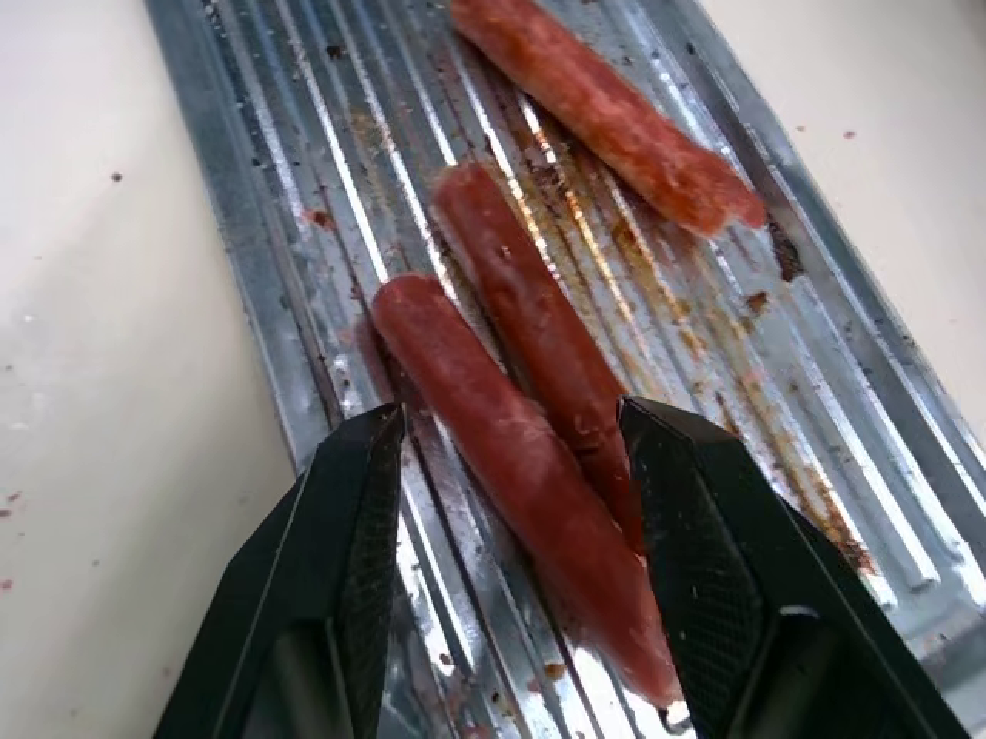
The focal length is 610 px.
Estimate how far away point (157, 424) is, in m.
0.122
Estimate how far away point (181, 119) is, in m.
0.143
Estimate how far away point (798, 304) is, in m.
0.153
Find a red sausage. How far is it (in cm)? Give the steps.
Pixel: (543, 331)
Edges: (525, 372), (588, 334)
Size in pixels = √((588 - 525)² + (372 - 334)²) = 74 px
Physical size ≈ 1.6 cm
Depth = focal length × physical size / size in pixels = 610 × 1.6 / 74 = 13.2 cm
